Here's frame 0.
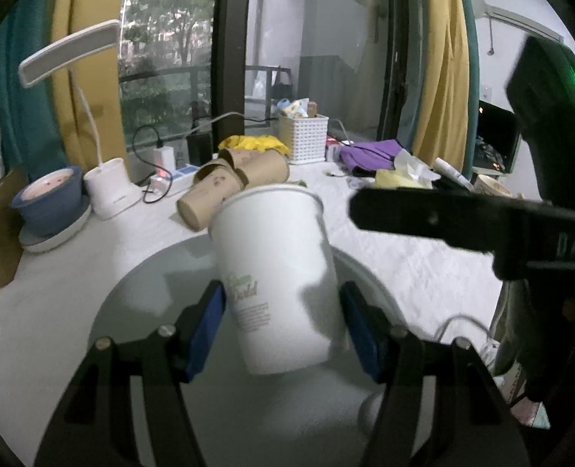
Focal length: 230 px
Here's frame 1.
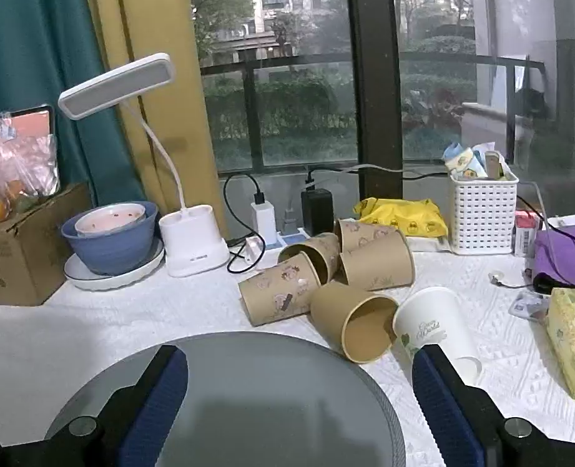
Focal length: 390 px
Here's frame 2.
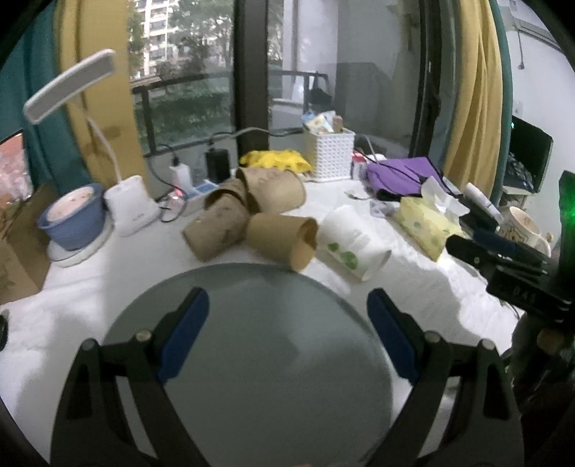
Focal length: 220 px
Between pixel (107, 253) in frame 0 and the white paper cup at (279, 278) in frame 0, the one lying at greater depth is pixel (107, 253) in frame 0.
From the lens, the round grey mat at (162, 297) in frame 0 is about 9 inches away.
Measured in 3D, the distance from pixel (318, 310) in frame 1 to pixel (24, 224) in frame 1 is 18 inches.
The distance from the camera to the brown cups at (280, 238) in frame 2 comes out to 10 inches.
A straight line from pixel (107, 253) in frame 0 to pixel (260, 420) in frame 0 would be 12 inches long.
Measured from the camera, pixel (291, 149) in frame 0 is 22 inches away.
